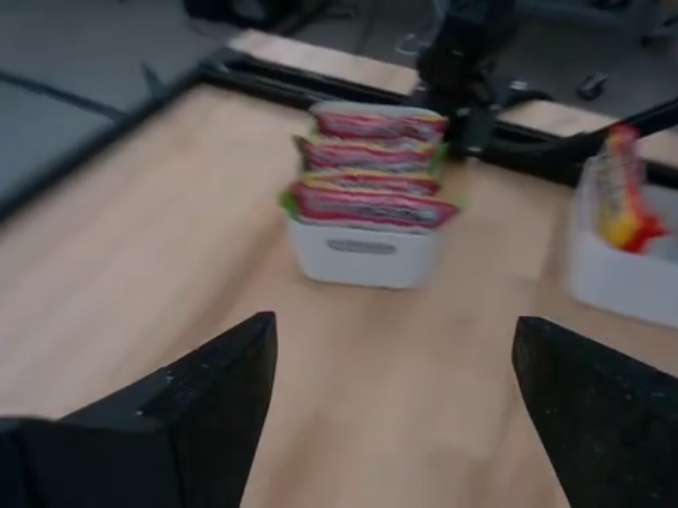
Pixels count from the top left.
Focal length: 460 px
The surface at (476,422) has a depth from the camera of 353 mm.
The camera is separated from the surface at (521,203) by 522 mm.
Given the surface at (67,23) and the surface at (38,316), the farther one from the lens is the surface at (67,23).
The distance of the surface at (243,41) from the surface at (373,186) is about 540 mm.
